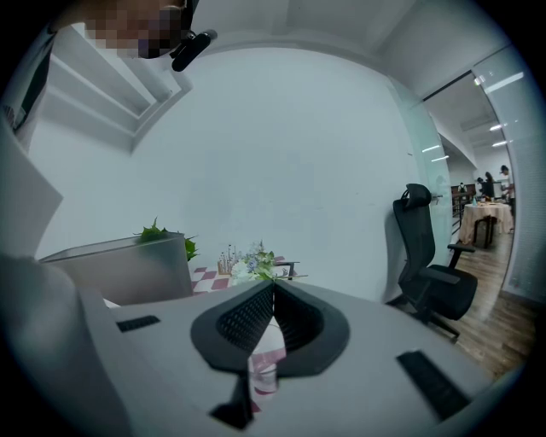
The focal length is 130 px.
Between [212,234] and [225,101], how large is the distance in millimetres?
849

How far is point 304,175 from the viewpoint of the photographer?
68.7 cm

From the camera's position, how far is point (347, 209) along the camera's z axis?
2.322 ft

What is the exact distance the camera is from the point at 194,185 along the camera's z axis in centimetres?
64.9

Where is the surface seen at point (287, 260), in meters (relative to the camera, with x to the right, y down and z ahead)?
(0.082, 0.249, 0.691)

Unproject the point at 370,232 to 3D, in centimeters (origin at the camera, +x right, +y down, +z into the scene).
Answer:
(63.8, 10.9, 72.2)

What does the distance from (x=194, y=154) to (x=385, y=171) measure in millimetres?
1263

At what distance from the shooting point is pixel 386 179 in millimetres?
722

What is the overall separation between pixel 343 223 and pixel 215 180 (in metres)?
0.77

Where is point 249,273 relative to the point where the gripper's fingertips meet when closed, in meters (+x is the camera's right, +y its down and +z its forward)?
(-0.061, 0.112, 0.240)

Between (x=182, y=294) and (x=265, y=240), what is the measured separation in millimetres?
487

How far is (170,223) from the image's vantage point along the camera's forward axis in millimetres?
644

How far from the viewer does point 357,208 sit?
0.71 meters

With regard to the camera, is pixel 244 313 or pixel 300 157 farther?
pixel 300 157

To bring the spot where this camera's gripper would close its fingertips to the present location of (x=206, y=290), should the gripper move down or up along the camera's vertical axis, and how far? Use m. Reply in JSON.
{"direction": "down", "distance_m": 0.224}

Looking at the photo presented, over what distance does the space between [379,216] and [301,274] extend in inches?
25.40

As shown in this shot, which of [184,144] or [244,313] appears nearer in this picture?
[244,313]

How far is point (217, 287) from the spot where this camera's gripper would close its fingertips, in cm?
44.0

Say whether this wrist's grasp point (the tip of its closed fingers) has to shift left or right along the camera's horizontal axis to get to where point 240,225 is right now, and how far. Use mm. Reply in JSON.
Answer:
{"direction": "left", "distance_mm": 169}

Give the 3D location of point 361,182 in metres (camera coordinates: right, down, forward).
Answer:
(0.558, -0.214, 0.709)

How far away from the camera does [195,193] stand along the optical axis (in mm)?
650

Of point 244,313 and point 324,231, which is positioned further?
point 324,231

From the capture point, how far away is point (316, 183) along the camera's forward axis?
692 mm

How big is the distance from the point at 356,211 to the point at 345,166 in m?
0.29

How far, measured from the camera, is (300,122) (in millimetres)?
677
